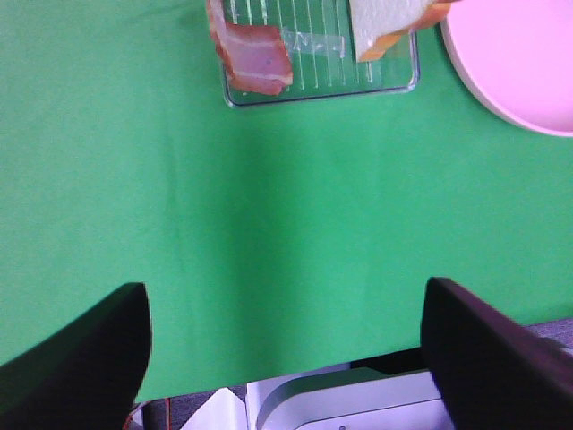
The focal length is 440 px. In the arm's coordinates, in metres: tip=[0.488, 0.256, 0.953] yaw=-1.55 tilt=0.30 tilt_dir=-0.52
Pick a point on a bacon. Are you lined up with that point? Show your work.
Bacon: at (253, 54)
Where the gripper would land: (233, 206)
Offset right in the picture ~ 0.014 m
Offset up in the picture ~ 0.114 m
Picture right, in the arm's axes = (cos(yaw), sin(yaw)) = (cos(-1.55), sin(-1.55)) = (0.021, -1.000)
Picture up, in the arm's axes = (-sin(yaw), cos(yaw)) = (1.000, 0.021)
Move = offset right * picture right + offset up * picture up = 0.014 * (0.021, -1.000) + 0.114 * (1.000, 0.021) = (0.114, -0.012) m
Goal = tip + move = (0.488, 0.256) + (0.114, -0.012) = (0.602, 0.244) m
Length of the move = sqrt(0.114**2 + (-0.012)**2) = 0.115 m
Lined up (within 0.02 m)? 0.115 >= 0.02, so no
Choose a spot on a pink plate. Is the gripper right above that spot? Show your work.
Pink plate: at (510, 47)
Where the gripper would land: (233, 206)
Offset right in the picture ~ 0.222 m
Offset up in the picture ~ 0.129 m
Picture right, in the arm's axes = (cos(yaw), sin(yaw)) = (cos(-1.55), sin(-1.55)) = (0.021, -1.000)
Picture up, in the arm's axes = (-sin(yaw), cos(yaw)) = (1.000, 0.021)
Move = offset right * picture right + offset up * picture up = 0.222 * (0.021, -1.000) + 0.129 * (1.000, 0.021) = (0.134, -0.219) m
Goal = tip + move = (0.488, 0.256) + (0.134, -0.219) = (0.622, 0.037) m
Length of the move = sqrt(0.134**2 + (-0.219)**2) = 0.257 m
Lined up (within 0.02 m)? 0.257 >= 0.02, so no
